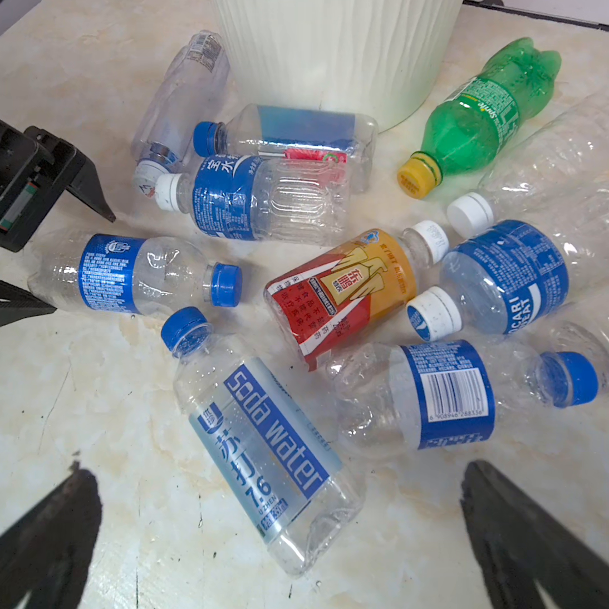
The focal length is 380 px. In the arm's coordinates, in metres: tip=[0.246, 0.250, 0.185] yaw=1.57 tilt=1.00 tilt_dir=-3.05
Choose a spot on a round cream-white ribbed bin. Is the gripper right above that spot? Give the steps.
Round cream-white ribbed bin: pixel (338, 26)
Where the gripper would land: (306, 493)
Gap right in the picture ≈ 0.039 m
Gap up in the picture ≈ 0.270 m
Picture right, in the arm's axes = (cos(yaw), sin(yaw)) = (cos(1.57), sin(1.57)) = (0.001, 1.000)
Picture up, in the arm's axes = (-sin(yaw), cos(yaw)) = (-1.000, 0.001)
Move = gap right × picture right + gap up × picture up = 0.039 × (0.001, 1.000) + 0.270 × (-1.000, 0.001) = (-0.270, 0.039) m
Goal = tip + move = (0.246, 0.250) + (-0.270, 0.039) = (-0.024, 0.289) m
Length of the move = √((-0.270)² + 0.039²) = 0.273 m
Lined up (within 0.02 m)? 0.273 ≥ 0.02, so no
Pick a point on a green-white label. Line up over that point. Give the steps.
Green-white label: pixel (486, 96)
Where the gripper would land: (306, 493)
Gap right in the picture ≈ 0.154 m
Gap up in the picture ≈ 0.254 m
Picture right, in the arm's axes = (cos(yaw), sin(yaw)) = (cos(1.57), sin(1.57)) = (0.001, 1.000)
Picture up, in the arm's axes = (-sin(yaw), cos(yaw)) = (-1.000, 0.001)
Move = gap right × picture right + gap up × picture up = 0.154 × (0.001, 1.000) + 0.254 × (-1.000, 0.001) = (-0.254, 0.154) m
Goal = tip + move = (0.246, 0.250) + (-0.254, 0.154) = (-0.008, 0.404) m
Length of the move = √((-0.254)² + 0.154²) = 0.297 m
Lined up before moving (within 0.02 m)? 0.297 ≥ 0.02, so no
